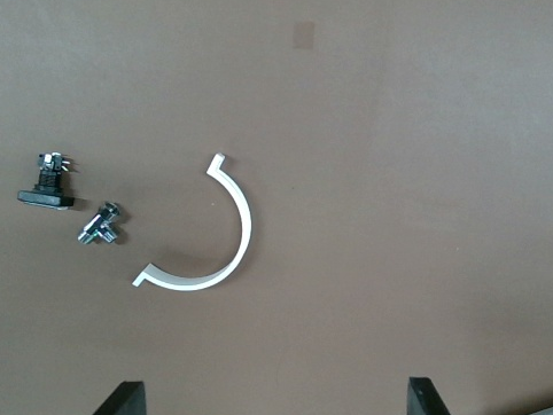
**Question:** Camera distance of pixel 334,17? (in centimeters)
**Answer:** I'd estimate 50.1 cm.

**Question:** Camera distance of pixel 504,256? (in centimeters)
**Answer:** I'd estimate 53.6 cm.

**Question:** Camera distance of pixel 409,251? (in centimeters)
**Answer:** I'd estimate 54.4 cm.

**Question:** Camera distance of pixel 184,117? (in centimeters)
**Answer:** I'd estimate 53.5 cm.

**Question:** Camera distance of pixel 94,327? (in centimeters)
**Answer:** I'd estimate 59.4 cm.

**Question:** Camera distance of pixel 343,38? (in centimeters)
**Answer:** I'd estimate 50.5 cm.

